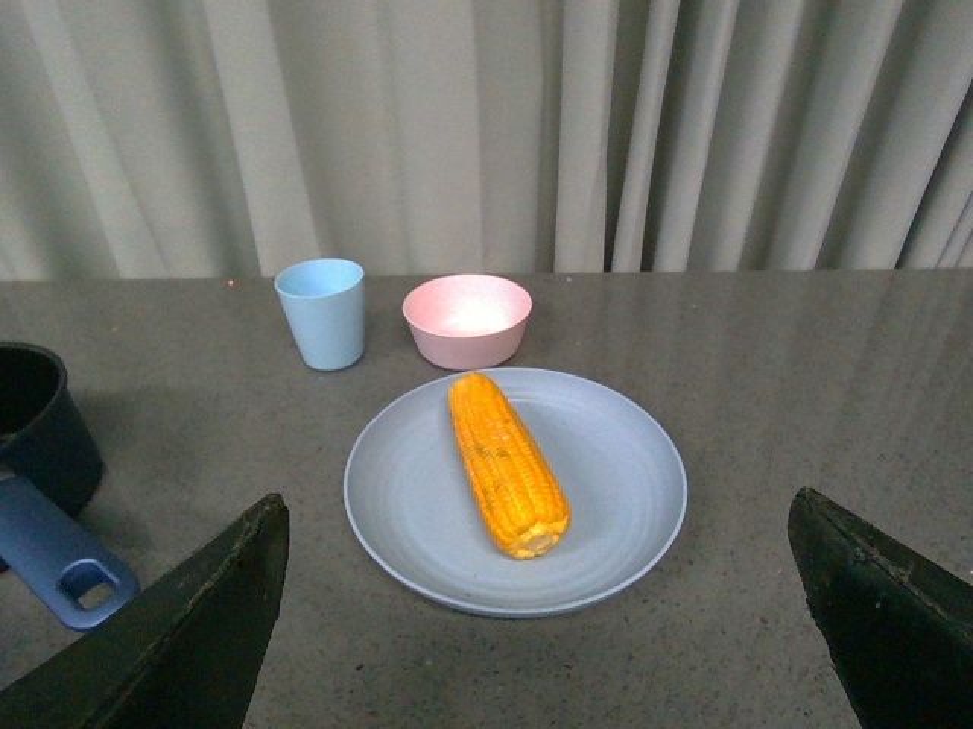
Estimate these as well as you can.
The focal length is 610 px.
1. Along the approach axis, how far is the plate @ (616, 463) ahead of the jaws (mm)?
267
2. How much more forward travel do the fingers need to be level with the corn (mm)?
192
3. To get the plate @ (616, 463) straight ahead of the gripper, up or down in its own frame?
down
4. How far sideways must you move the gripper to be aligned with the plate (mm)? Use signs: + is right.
84
